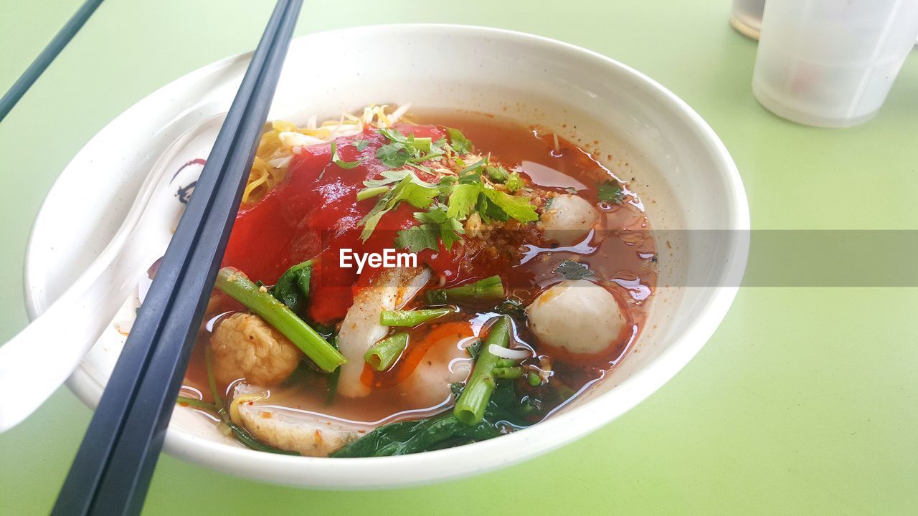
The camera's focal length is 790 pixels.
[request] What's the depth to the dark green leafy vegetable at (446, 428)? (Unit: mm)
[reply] 190 mm.
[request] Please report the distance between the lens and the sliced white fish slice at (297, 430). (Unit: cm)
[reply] 19.2 cm.
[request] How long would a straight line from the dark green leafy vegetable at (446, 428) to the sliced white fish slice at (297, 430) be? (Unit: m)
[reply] 0.036 m.
